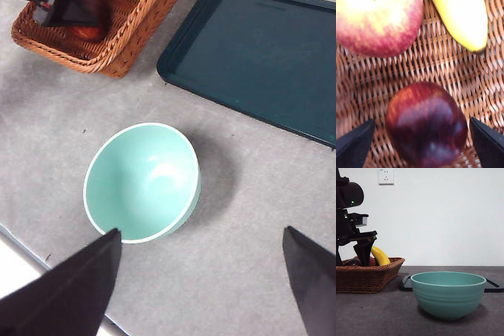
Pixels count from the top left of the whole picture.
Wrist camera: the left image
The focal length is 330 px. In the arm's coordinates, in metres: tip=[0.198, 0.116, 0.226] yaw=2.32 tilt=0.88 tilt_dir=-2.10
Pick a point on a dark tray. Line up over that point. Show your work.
Dark tray: pixel (291, 64)
Going straight down, the gripper lands at: (276, 289)
Offset right in the picture ≈ 0.040 m
Offset up in the picture ≈ 0.231 m
Picture right, in the arm's axes = (cos(yaw), sin(yaw)) = (cos(2.32), sin(2.32)) = (-0.681, 0.732)
Picture up, in the arm's axes = (-sin(yaw), cos(yaw)) = (-0.732, -0.681)
Move = offset right · picture right + offset up · picture up = 0.040 · (-0.681, 0.732) + 0.231 · (-0.732, -0.681) = (-0.196, -0.128) m
Goal = tip + move = (0.198, 0.116) + (-0.196, -0.128) = (0.002, -0.012) m
Distance to move = √((-0.196)² + (-0.128)²) = 0.234 m
Lined up already (within 0.02 m)? 0.234 ≥ 0.02, so no
